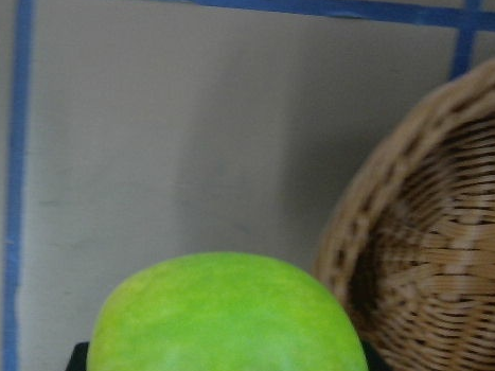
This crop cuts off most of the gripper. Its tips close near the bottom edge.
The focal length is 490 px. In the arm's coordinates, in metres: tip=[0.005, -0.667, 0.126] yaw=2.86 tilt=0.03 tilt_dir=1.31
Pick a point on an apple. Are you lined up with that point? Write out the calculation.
Apple: pixel (215, 345)
Where the gripper would land: (222, 364)
Error right in the image ≈ -0.002 m
Error up in the image ≈ 0.010 m
Image right, in the arm's axes = (cos(yaw), sin(yaw)) = (cos(2.86), sin(2.86)) = (-0.961, 0.278)
Image up, in the arm's axes = (-sin(yaw), cos(yaw)) = (-0.278, -0.961)
Move = error right * image right + error up * image up = -0.002 * (-0.961, 0.278) + 0.010 * (-0.278, -0.961) = (-0.001, -0.010) m
Goal = tip + move = (0.005, -0.667) + (-0.001, -0.010) = (0.004, -0.677) m
Length of the move = sqrt((-0.001)^2 + (-0.010)^2) = 0.010 m
Lined up (within 0.02 m)? 0.010 < 0.02, so yes
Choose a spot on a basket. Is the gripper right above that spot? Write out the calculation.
Basket: pixel (420, 254)
Where the gripper would land: (222, 364)
Error right in the image ≈ 0.117 m
Error up in the image ≈ 0.004 m
Image right, in the arm's axes = (cos(yaw), sin(yaw)) = (cos(2.86), sin(2.86)) = (-0.961, 0.278)
Image up, in the arm's axes = (-sin(yaw), cos(yaw)) = (-0.278, -0.961)
Move = error right * image right + error up * image up = 0.117 * (-0.961, 0.278) + 0.004 * (-0.278, -0.961) = (-0.114, 0.029) m
Goal = tip + move = (0.005, -0.667) + (-0.114, 0.029) = (-0.109, -0.638) m
Length of the move = sqrt((-0.114)^2 + 0.029^2) = 0.118 m
Lined up (within 0.02 m)? 0.118 >= 0.02, so no
